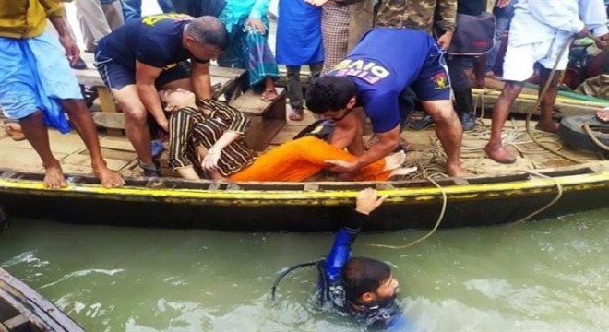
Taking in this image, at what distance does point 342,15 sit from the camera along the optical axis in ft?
15.5

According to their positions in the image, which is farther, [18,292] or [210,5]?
[210,5]

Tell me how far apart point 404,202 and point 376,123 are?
1.92 feet

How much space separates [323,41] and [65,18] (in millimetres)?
2078

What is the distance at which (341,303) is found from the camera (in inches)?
136

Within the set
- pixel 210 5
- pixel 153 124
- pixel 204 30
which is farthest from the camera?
pixel 210 5

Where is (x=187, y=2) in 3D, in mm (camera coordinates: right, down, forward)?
(-1098, -1540, 5371)

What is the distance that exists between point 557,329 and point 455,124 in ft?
4.85

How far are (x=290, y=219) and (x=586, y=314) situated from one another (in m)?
1.97

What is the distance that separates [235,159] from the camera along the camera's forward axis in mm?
4117

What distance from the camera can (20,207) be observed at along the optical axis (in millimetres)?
4207

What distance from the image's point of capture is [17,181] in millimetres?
3932

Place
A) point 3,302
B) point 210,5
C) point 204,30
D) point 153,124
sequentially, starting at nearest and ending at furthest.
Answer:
point 3,302 < point 204,30 < point 153,124 < point 210,5

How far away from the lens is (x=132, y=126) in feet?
13.2

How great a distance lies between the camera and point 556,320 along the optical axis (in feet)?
11.4

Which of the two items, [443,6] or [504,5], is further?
[504,5]

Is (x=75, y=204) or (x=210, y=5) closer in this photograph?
(x=75, y=204)

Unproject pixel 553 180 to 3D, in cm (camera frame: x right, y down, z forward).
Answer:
(167, 10, 383)

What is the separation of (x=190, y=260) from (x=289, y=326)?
2.99ft

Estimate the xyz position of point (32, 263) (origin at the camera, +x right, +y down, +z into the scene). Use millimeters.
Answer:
(-1911, 684, 4016)

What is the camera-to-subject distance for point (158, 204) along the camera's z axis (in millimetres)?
3924

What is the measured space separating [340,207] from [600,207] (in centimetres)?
205

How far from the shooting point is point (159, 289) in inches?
148
